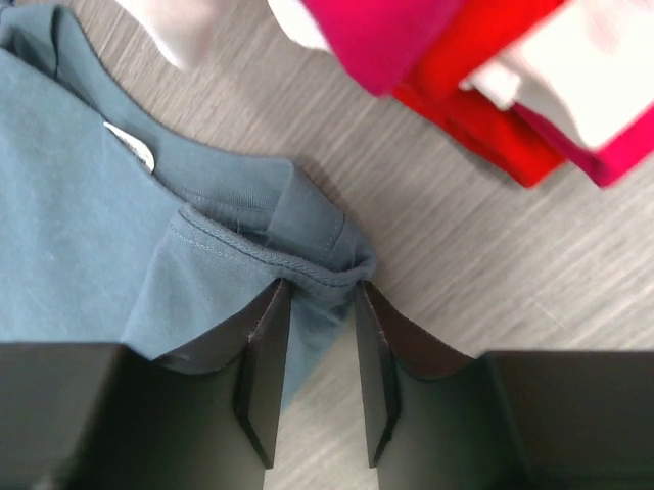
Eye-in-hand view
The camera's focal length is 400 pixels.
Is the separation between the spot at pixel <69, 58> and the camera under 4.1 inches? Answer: No.
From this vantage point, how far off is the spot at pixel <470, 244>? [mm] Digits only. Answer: 137
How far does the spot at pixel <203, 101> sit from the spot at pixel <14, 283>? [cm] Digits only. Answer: 17.4
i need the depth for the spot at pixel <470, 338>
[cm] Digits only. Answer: 13.9
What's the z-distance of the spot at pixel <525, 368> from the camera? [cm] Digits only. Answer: 3.4
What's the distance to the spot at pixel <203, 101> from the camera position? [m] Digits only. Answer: 0.172
